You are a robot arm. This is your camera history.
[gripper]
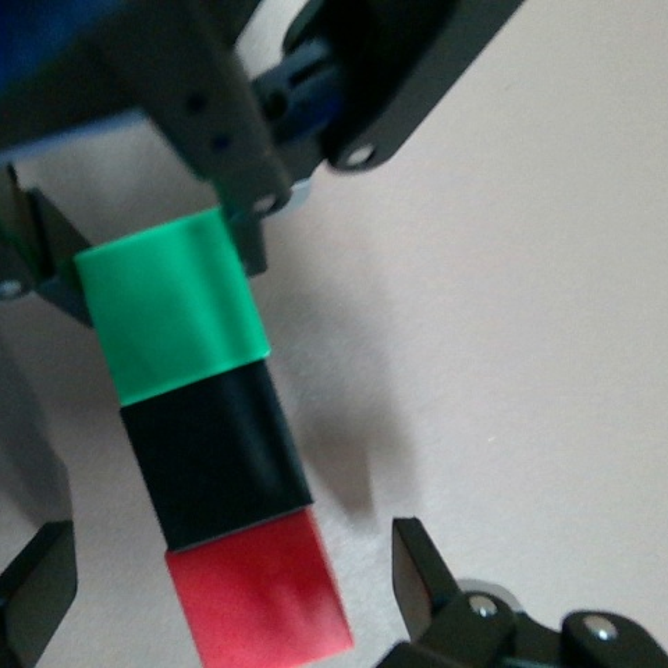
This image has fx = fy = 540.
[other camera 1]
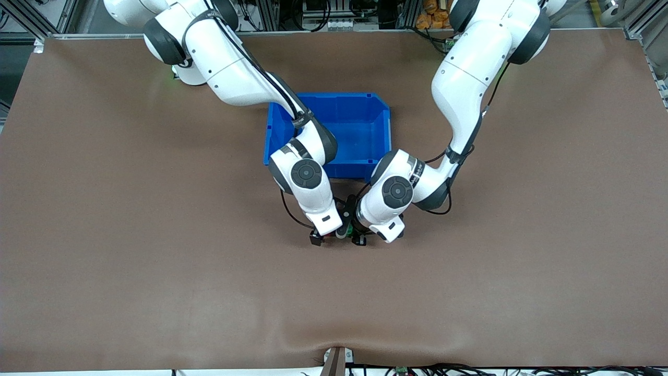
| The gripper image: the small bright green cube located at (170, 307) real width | 3.8 centimetres |
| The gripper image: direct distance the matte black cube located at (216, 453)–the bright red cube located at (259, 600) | 3.9 centimetres |
